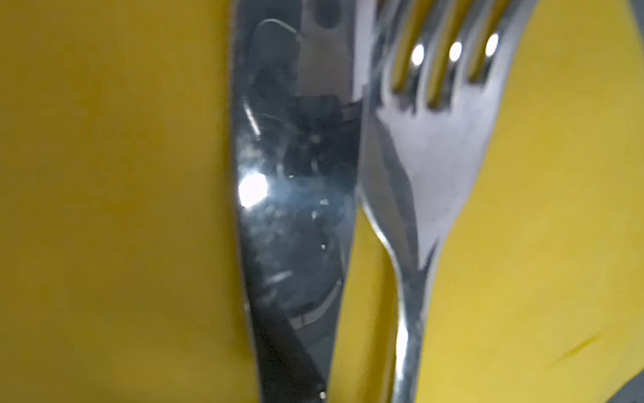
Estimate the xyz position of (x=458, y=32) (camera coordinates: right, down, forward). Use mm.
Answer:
(16, -19, 63)

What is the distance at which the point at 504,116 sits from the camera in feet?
0.24

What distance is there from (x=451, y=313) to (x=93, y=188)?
6.5cm

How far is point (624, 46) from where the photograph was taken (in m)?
0.08

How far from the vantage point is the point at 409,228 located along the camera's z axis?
0.07 metres

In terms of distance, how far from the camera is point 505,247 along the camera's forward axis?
0.297 ft

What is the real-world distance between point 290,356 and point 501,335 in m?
0.05

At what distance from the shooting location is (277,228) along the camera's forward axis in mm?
65

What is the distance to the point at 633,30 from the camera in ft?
0.26

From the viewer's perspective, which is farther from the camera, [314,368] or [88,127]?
[314,368]

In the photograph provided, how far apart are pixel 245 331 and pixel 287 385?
0.01 metres

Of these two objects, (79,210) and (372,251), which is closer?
(79,210)

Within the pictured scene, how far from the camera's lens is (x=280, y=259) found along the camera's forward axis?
67mm

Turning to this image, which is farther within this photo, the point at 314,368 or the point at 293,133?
the point at 314,368

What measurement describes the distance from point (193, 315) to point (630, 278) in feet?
0.32

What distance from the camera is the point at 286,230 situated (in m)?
0.07

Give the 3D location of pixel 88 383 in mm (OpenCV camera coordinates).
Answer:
(-30, 22, 65)

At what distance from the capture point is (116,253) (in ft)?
0.19

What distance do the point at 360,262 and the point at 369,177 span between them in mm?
13

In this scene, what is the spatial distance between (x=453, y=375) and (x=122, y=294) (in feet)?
0.23

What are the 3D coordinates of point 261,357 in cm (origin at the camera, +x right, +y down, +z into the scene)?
(-0.9, 2.1, 7.5)
